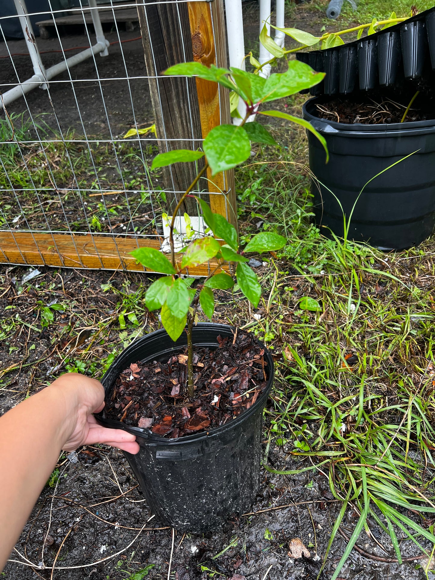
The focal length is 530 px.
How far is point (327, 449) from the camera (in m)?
0.952
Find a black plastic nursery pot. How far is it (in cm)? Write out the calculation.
Pixel: (195, 458)
Endpoints: (162, 329), (214, 529)
Span in the image = √((214 − 162)² + (529 − 329)²) = 207 px
Real span ≈ 31.1 cm
Depth = focal length × real span / span in the image = 530 × 31.1 / 207 = 79.6 cm
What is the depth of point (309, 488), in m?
0.921
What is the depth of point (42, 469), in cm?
62.5
